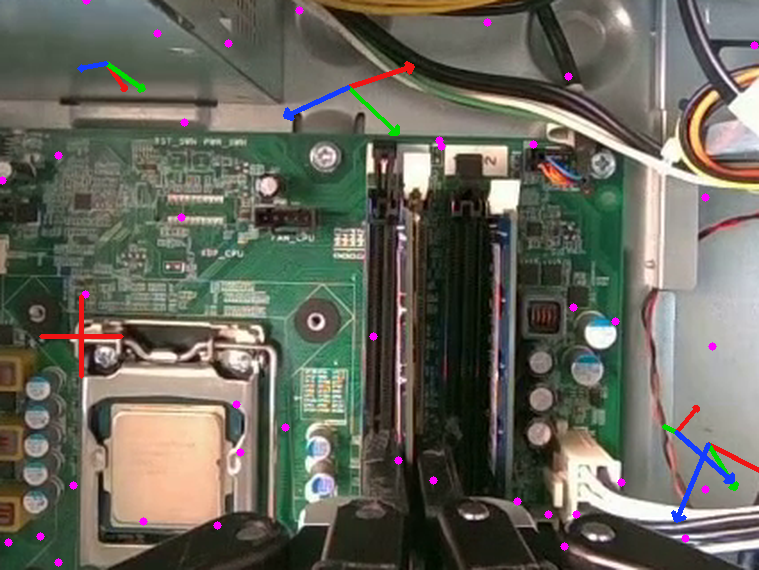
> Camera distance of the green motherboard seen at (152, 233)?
About 189 millimetres.
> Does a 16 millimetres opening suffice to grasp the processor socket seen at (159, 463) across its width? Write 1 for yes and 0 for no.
0
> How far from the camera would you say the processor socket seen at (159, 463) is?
About 183 millimetres.
